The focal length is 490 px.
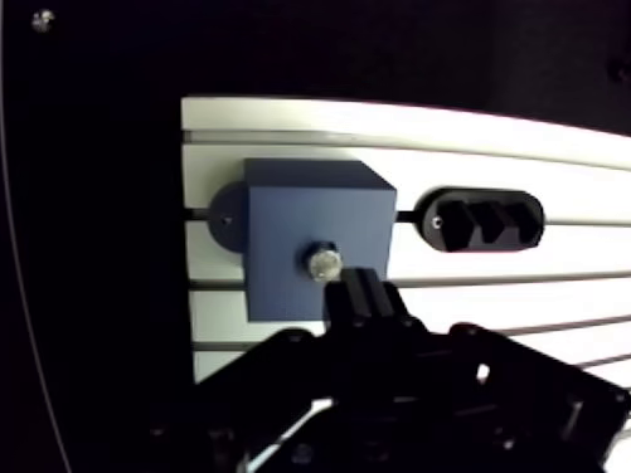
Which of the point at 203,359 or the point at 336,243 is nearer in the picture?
the point at 336,243

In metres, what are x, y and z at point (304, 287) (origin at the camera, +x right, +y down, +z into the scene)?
(-0.006, 0.027, 0.252)

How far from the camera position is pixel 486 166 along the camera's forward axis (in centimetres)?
32.3

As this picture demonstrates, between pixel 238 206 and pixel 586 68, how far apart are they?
0.912ft

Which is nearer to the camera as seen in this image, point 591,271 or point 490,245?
point 490,245

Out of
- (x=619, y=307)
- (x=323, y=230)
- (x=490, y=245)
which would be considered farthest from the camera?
(x=619, y=307)

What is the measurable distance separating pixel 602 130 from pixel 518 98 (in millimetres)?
90

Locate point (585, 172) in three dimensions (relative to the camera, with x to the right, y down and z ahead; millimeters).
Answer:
(215, -50, 339)

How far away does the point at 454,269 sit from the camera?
1.143 feet

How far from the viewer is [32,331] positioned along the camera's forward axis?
31.0 cm

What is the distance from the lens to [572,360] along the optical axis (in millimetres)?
413

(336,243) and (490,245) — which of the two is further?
(490,245)

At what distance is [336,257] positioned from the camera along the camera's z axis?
24.1cm

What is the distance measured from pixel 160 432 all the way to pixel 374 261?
0.18m

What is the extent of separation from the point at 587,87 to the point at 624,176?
8.8cm

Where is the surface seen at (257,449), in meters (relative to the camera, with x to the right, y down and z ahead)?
(-0.014, 0.054, 0.113)

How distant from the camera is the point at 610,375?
1.419 feet

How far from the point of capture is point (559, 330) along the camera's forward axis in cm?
39.4

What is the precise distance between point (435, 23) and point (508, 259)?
18.4cm

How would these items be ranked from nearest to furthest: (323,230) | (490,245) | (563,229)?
(323,230) < (490,245) < (563,229)

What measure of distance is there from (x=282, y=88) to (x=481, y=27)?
14.1 cm

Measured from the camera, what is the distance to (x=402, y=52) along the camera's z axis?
0.942 ft

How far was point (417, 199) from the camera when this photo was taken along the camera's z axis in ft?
1.06
